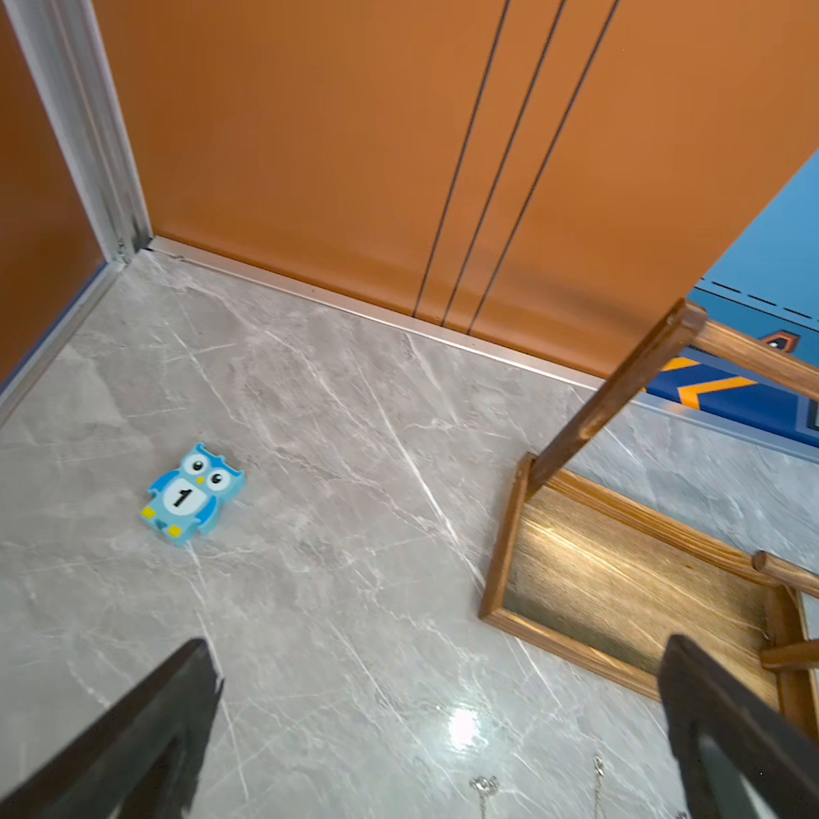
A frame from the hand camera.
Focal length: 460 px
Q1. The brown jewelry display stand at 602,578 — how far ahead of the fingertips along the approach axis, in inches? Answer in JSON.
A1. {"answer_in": 10}

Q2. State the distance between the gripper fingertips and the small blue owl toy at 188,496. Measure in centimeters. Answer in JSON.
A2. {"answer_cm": 34}

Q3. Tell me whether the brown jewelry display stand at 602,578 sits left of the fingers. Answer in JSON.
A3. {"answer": false}

